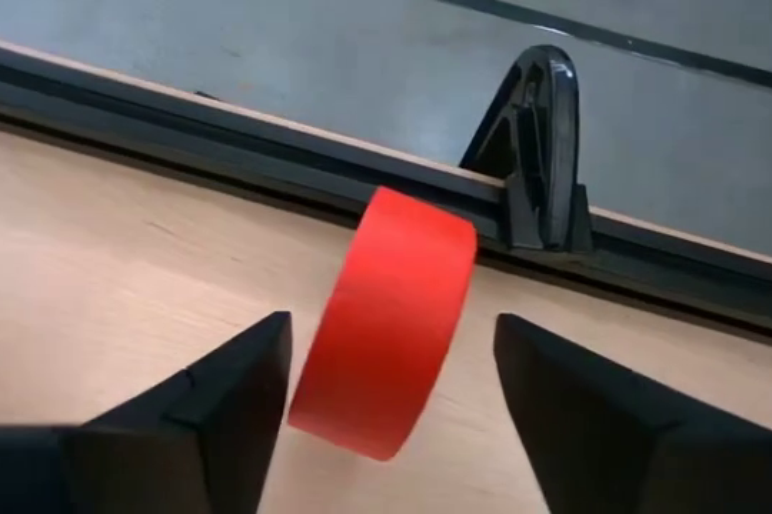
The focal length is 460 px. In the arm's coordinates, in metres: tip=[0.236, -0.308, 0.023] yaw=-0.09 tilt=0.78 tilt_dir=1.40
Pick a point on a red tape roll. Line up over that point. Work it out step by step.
Red tape roll: pixel (386, 324)
Going straight down, the gripper lands at: (399, 334)
Offset right in the image: about -0.007 m
Offset up in the image: about -0.004 m
Image right, in the arm's axes = (cos(yaw), sin(yaw)) = (cos(-0.09), sin(-0.09)) = (0.996, -0.090)
Image up, in the arm's axes = (-sin(yaw), cos(yaw)) = (0.090, 0.996)
Move = offset right * image right + offset up * image up = -0.007 * (0.996, -0.090) + (-0.004) * (0.090, 0.996) = (-0.007, -0.003) m
Target = tip + move = (0.236, -0.308) + (-0.007, -0.003) = (0.229, -0.311) m
Distance to move = sqrt((-0.007)^2 + (-0.003)^2) = 0.008 m
Already lined up (within 0.02 m)? 0.008 < 0.02, so yes
